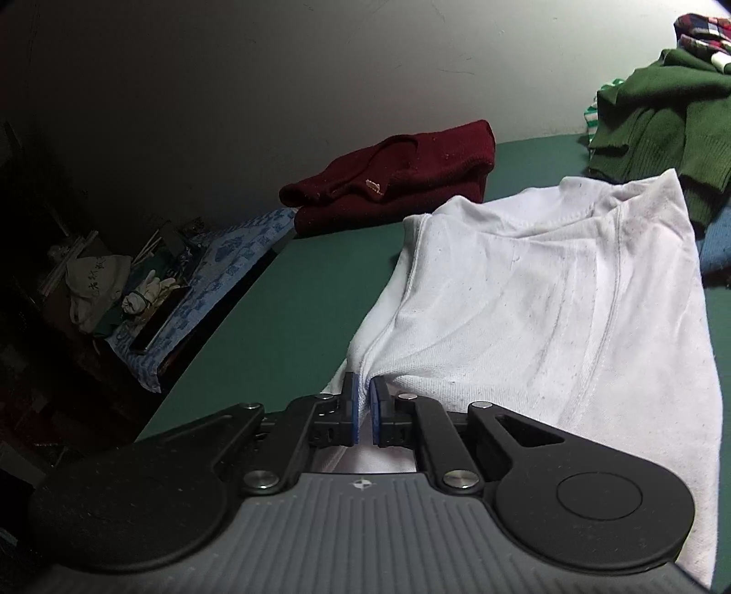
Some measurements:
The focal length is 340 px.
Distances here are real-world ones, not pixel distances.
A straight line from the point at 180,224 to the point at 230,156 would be 45.2 centimetres long.
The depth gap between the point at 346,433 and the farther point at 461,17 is 26.3 centimetres.
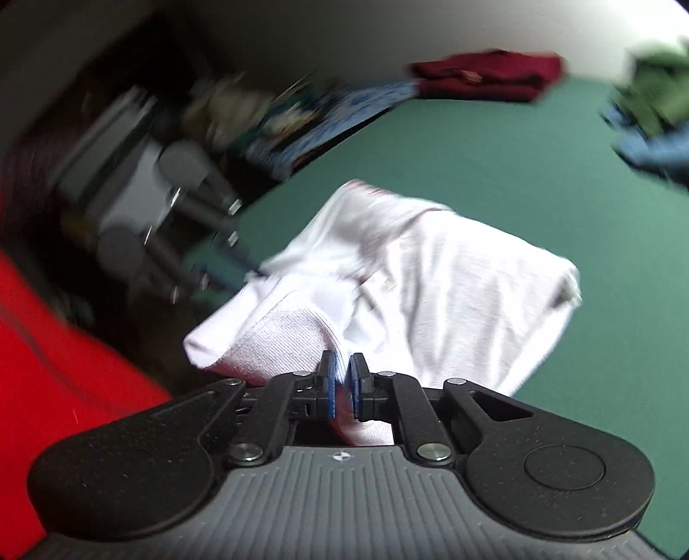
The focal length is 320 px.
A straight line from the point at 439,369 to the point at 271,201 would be 44.8 centimetres long.
